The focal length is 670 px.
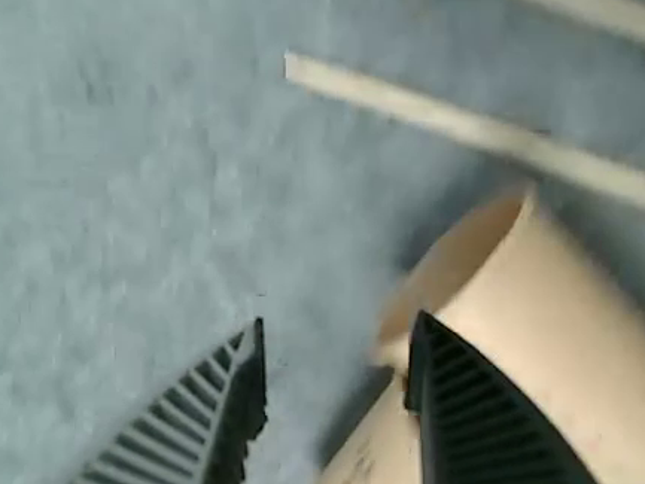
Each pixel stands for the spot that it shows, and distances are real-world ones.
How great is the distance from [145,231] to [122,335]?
0.167ft

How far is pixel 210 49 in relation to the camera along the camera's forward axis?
0.285 metres

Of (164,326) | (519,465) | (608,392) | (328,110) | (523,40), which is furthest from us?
(164,326)

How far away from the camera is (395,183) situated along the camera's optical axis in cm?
26.5

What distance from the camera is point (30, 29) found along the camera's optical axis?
0.314m

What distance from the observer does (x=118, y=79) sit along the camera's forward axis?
30.2 cm

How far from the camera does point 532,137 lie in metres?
0.248

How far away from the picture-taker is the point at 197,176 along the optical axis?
0.963 feet

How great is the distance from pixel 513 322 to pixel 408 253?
0.084 m

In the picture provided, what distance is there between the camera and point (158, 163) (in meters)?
0.299

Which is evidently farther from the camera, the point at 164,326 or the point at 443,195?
the point at 164,326

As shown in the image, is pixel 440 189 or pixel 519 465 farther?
pixel 440 189

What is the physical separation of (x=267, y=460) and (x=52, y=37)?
0.214 metres

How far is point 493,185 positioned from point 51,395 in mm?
233

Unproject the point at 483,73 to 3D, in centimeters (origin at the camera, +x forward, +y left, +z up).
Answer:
(25.0, -6.0, 6.3)

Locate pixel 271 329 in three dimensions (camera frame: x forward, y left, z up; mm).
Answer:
(290, 22, -38)

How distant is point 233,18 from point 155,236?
10.0 cm

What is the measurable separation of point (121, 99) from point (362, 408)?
17.2 cm

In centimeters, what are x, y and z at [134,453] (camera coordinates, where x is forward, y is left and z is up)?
(9.5, 2.6, -3.0)

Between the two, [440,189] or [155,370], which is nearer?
[440,189]

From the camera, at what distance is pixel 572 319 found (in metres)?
0.191

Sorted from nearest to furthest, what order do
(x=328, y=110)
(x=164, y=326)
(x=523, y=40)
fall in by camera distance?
1. (x=523, y=40)
2. (x=328, y=110)
3. (x=164, y=326)

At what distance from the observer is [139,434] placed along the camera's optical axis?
0.098 m
